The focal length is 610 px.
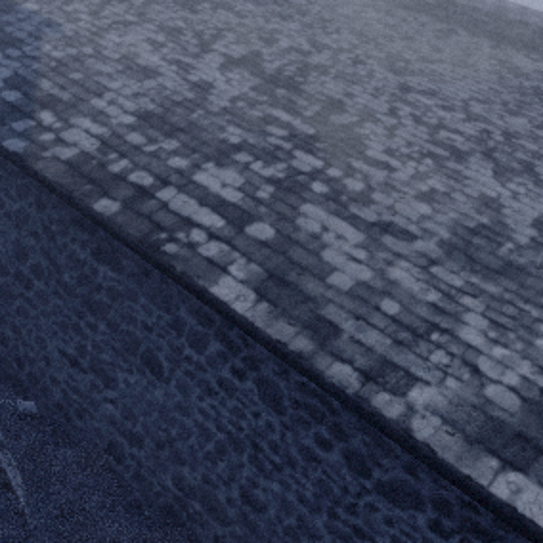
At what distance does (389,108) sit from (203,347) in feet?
16.1

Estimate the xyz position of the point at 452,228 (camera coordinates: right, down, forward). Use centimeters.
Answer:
(222, -52, 730)

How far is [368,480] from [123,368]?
3.33m

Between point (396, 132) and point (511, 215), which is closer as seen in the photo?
point (511, 215)

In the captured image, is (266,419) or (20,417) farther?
(20,417)

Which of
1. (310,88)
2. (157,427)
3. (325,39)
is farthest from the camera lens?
(325,39)

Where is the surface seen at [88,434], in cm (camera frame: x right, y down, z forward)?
(-221, 202, 765)

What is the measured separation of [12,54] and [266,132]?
16.1ft

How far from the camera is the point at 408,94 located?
9.68 meters

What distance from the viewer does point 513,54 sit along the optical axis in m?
10.8

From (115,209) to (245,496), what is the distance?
374cm

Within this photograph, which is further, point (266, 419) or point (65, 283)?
point (65, 283)

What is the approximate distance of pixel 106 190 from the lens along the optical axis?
7978mm

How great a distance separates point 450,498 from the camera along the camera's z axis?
520 cm

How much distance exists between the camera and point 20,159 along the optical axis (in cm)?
856

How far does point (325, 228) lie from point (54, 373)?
3.97m

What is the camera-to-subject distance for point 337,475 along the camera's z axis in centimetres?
580

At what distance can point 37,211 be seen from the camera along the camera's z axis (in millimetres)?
8577

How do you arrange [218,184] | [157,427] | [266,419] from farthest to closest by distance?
[218,184] > [157,427] > [266,419]

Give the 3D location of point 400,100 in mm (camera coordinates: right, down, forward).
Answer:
(2053, -2665, 9551)

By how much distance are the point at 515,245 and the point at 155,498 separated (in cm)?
509

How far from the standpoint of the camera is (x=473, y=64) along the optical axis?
1049 centimetres

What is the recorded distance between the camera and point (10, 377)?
8.55m
